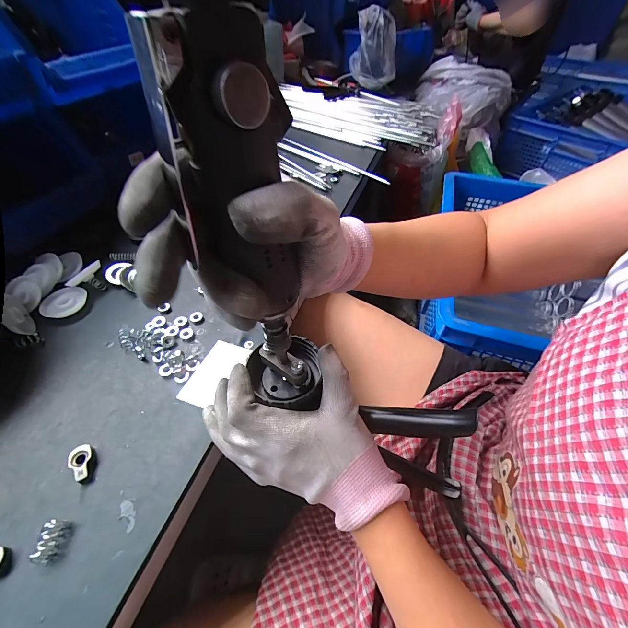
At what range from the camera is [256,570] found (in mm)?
606

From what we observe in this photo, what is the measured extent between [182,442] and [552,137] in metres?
1.449

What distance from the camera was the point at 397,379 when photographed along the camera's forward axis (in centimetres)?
41.6

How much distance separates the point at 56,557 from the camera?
213 mm

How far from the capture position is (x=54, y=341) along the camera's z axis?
341 millimetres

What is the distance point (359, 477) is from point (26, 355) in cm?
37.0

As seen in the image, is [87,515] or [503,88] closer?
[87,515]

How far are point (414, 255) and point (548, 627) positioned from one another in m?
0.270

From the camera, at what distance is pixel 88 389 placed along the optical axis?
30.2 centimetres

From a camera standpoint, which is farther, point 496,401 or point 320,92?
point 320,92

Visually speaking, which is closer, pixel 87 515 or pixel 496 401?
pixel 87 515

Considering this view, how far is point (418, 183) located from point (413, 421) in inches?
34.85

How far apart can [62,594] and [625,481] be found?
0.339m

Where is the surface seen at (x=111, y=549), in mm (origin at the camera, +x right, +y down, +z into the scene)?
(-146, 170, 217)

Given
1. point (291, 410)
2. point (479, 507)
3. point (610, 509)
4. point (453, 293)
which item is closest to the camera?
point (610, 509)

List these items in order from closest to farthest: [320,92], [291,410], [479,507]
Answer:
1. [291,410]
2. [479,507]
3. [320,92]

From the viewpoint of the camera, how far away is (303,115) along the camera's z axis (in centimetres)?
90.3

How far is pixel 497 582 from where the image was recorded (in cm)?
23.2

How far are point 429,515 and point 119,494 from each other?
291mm

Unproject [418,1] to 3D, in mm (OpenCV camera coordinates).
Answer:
(590, -1758, 1691)

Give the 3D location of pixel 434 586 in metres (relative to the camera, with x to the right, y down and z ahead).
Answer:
(0.075, 0.171, 0.188)

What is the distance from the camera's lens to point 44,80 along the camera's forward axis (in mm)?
409

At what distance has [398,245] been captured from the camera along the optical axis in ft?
0.793
